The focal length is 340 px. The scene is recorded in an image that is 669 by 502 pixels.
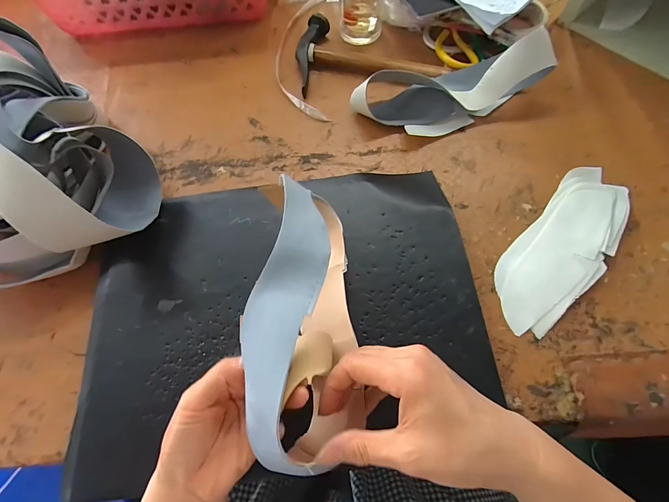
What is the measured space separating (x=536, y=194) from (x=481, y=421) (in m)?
0.324

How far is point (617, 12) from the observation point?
0.521 m

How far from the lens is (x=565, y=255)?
0.380 metres

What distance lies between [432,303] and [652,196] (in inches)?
12.45

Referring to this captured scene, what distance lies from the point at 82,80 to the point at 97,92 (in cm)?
3.7

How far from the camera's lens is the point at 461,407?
0.691ft

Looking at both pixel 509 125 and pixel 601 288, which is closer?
pixel 601 288

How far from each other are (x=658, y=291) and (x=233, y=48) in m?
0.671

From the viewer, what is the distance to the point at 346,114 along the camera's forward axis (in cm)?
49.2

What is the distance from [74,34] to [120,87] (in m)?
0.159

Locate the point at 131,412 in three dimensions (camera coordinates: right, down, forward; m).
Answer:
(-0.196, 0.156, 0.326)

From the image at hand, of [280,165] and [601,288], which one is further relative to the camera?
[280,165]

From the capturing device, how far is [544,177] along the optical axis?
43.7 centimetres

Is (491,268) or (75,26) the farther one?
(75,26)

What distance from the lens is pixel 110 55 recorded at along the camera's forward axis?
1.834 ft

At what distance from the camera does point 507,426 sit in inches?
8.54

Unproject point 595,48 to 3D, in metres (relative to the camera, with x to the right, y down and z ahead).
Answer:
(0.406, -0.315, 0.524)

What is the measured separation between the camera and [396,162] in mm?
455

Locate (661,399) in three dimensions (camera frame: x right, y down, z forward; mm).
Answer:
(313, 142, 323)

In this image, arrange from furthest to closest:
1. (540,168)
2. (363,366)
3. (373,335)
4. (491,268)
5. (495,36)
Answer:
1. (495,36)
2. (540,168)
3. (491,268)
4. (373,335)
5. (363,366)

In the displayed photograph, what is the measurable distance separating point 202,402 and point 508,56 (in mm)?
523

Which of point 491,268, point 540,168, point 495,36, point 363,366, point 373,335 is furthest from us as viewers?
point 495,36

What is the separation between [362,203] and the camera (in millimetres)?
409
